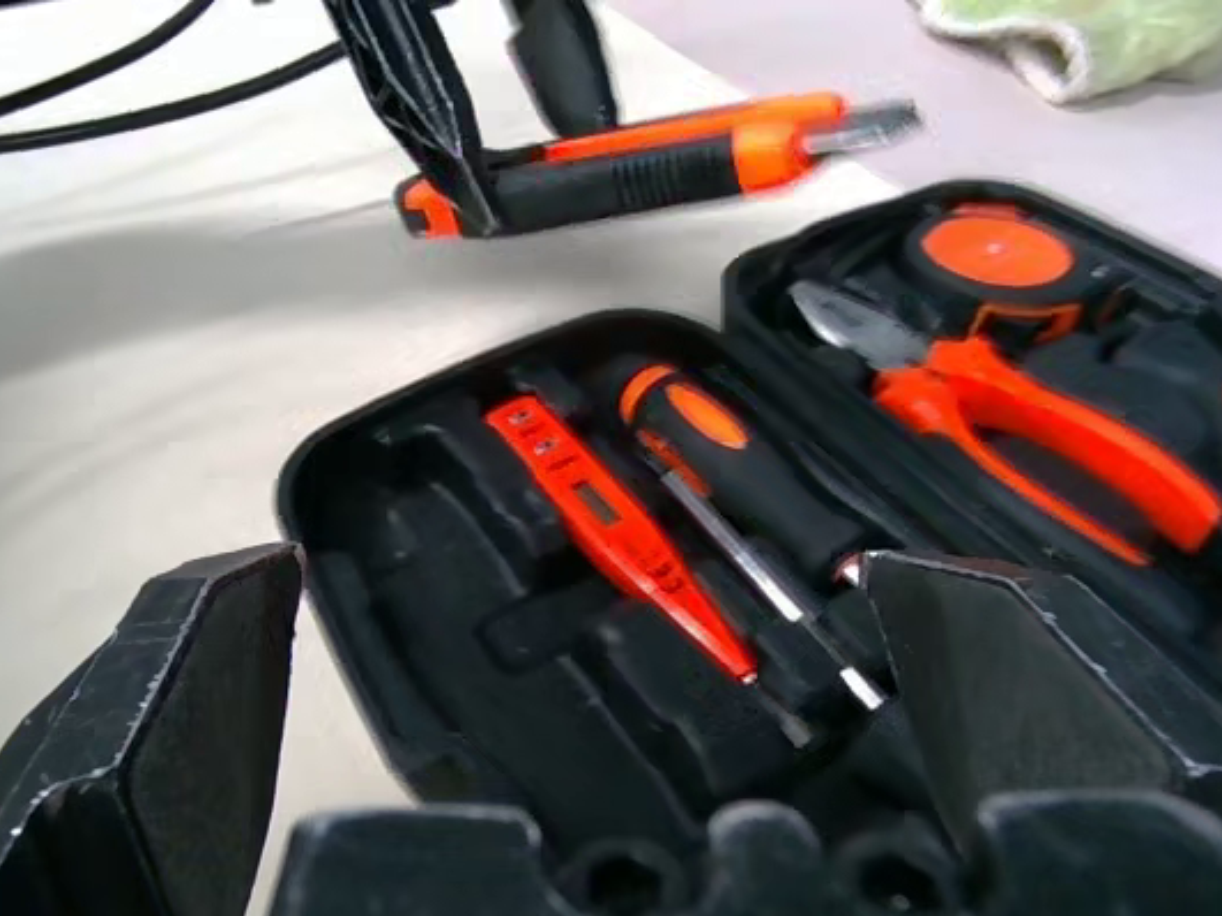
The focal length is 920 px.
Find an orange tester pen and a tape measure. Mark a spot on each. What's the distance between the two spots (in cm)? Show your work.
Orange tester pen: pixel (594, 518), depth ≈ 23.0 cm
Tape measure: pixel (974, 242), depth ≈ 29.0 cm
Difference in the image plane ≈ 15.4 cm
Depth difference = 29.0 - 23.0 = 6.0 cm
Straight-line distance = sqrt(difference in the image plane^2 + depth difference^2) = sqrt(15.4^2 + 6.0^2) = 16.5 cm
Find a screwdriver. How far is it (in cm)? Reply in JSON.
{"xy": [723, 461], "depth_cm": 23.9}
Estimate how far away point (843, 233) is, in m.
0.302
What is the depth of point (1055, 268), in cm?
28.0
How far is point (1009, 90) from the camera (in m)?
0.426
